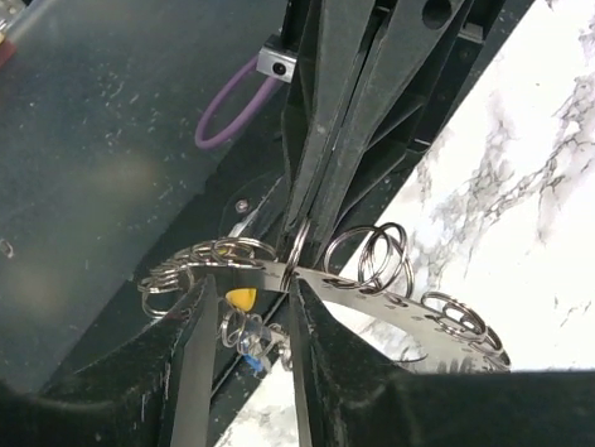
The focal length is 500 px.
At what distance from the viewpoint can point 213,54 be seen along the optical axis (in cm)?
52.7

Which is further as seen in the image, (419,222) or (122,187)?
(122,187)

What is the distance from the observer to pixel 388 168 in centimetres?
19.0

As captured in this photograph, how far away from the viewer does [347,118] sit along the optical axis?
145 millimetres

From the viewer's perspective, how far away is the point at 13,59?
583 mm

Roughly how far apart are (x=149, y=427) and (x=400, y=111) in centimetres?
13.6

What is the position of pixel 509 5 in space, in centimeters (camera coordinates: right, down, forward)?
(20.5, -21.0, 48.7)

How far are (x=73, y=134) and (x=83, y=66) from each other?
0.094 metres

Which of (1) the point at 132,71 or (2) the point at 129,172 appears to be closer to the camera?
(2) the point at 129,172

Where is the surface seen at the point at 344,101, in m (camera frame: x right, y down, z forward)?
(0.014, -0.035, 0.145)

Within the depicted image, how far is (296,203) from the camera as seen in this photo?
5.71 inches

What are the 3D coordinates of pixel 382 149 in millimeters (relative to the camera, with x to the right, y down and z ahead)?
(32, -28, 189)

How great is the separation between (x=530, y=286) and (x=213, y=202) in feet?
0.888

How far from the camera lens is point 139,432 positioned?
62 mm

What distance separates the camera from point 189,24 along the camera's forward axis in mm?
552

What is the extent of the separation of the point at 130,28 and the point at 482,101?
1.302ft

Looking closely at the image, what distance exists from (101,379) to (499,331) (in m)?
0.345

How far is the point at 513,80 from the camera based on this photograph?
45.2cm

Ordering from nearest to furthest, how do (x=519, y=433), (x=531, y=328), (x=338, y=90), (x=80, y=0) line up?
(x=519, y=433), (x=338, y=90), (x=531, y=328), (x=80, y=0)

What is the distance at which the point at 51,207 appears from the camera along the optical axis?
1.589ft

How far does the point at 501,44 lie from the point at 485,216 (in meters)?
0.177

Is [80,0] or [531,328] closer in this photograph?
[531,328]

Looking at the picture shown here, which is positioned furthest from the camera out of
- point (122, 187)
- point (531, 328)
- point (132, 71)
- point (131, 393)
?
point (132, 71)
